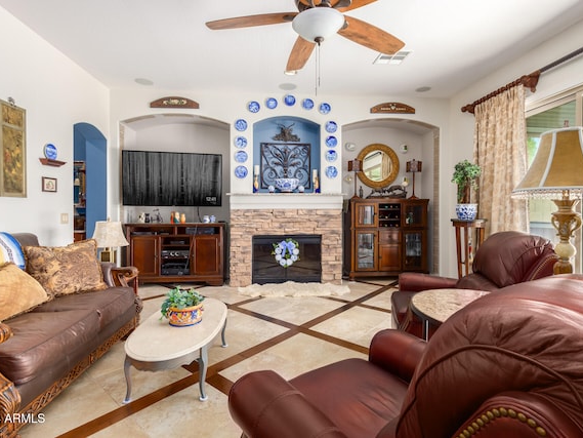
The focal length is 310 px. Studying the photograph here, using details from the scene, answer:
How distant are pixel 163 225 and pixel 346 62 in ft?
10.6

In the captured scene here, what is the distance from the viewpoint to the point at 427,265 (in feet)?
16.4

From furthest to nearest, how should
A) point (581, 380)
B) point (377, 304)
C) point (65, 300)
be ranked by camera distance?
point (377, 304) > point (65, 300) > point (581, 380)

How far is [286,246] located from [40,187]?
2.95 metres

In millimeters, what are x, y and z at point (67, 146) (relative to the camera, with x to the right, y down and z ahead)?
(-2529, -823, 3589)

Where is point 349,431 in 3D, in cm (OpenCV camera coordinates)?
(19, 67, 98)

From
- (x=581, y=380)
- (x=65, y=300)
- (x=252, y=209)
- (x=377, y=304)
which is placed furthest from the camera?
(x=252, y=209)

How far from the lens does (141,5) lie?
259 centimetres

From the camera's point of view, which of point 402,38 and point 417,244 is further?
point 417,244

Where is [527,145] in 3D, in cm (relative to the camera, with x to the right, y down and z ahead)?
(255, -80, 329)

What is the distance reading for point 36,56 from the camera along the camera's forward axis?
3094 millimetres

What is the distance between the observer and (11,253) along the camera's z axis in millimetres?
2249

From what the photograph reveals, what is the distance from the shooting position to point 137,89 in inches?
178

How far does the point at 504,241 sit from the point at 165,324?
256 cm

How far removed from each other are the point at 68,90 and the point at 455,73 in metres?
4.58

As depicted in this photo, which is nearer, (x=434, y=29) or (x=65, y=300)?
(x=65, y=300)

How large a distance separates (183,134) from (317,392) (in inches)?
195

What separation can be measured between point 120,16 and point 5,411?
116 inches

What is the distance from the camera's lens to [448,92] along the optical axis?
450 cm

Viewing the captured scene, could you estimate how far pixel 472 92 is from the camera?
13.7ft

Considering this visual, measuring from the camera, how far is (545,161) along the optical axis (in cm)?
153

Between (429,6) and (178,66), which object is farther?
(178,66)

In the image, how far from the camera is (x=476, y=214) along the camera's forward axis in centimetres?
385
